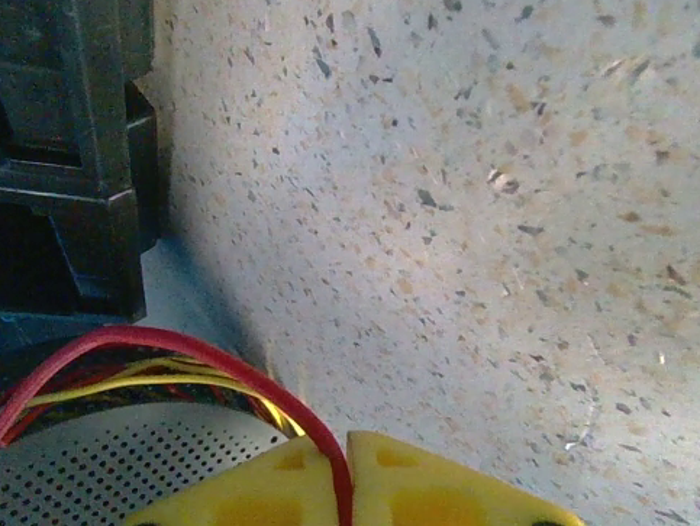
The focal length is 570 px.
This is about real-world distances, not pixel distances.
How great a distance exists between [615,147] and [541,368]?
0.156 feet

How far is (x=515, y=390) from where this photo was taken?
0.113 m

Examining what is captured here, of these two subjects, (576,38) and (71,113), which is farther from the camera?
(71,113)

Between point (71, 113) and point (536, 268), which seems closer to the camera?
point (536, 268)

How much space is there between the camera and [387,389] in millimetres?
159

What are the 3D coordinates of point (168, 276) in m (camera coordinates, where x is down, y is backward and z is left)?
(0.007, -0.296, 0.095)

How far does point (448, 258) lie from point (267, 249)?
7.9cm

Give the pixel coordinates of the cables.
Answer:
(345, 522)

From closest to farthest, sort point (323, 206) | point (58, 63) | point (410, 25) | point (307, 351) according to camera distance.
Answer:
point (410, 25), point (58, 63), point (323, 206), point (307, 351)

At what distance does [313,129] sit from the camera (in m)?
0.119

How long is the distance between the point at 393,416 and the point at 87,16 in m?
0.126

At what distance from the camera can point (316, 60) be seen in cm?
10.6

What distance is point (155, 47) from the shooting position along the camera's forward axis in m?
0.157

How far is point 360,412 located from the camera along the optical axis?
18.6 centimetres

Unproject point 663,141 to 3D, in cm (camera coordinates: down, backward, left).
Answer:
(-1.4, -6.5, -3.6)

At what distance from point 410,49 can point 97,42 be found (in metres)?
0.062

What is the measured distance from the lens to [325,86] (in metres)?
0.108

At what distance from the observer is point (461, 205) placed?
96mm
